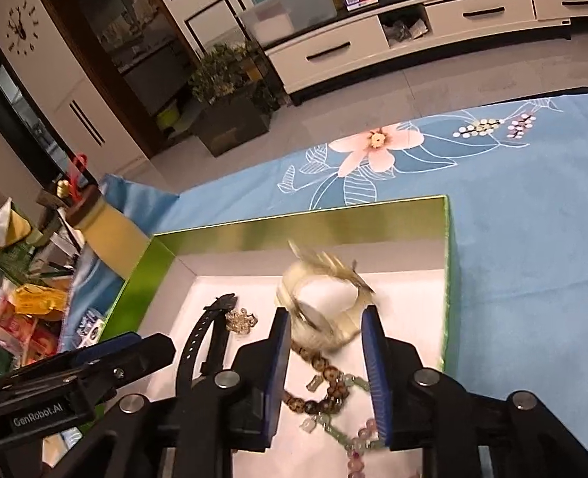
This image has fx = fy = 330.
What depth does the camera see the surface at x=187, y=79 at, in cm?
roughly 327.8 cm
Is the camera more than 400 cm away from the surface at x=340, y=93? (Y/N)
N
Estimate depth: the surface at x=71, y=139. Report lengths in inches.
roughly 95.2 in
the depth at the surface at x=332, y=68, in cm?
roughly 151.1 cm
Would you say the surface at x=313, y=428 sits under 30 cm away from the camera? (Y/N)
Y
